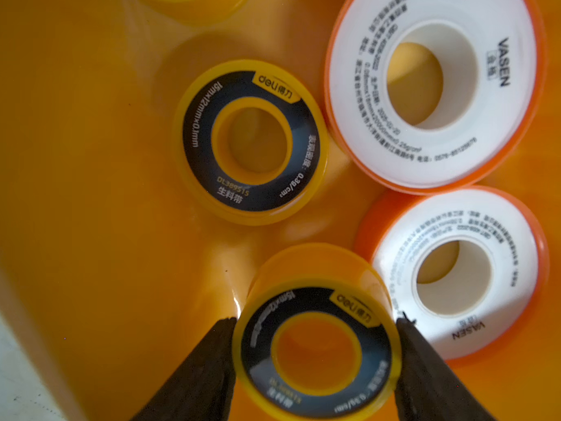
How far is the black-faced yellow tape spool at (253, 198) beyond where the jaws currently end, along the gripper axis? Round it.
roughly 2 cm
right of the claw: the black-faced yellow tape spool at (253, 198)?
nope
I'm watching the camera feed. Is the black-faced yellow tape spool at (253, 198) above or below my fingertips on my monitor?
above
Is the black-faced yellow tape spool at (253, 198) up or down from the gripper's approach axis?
up
